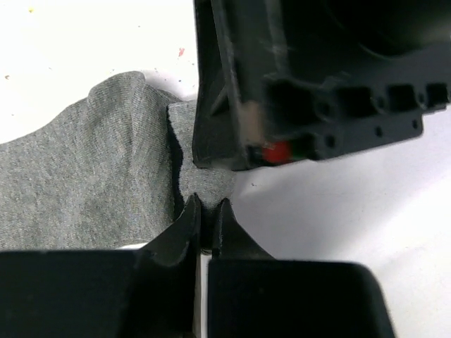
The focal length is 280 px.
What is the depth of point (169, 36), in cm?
17.2
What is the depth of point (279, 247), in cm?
17.1
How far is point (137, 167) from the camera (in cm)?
15.8
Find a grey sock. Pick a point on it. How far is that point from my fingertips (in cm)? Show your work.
Where the fingertips would meet: at (213, 203), depth ≈ 14.9 cm
Grey sock: at (84, 176), depth ≈ 16.4 cm
Forward = object depth - fingertip depth = 16.4 - 14.9 = 1.5 cm
Right of the fingertips ≈ -7.7 cm
Down from the fingertips ≈ -1.4 cm
Distance = √(forward² + right² + down²) = √(1.5² + (-7.7)² + (-1.4)²) = 8.0 cm
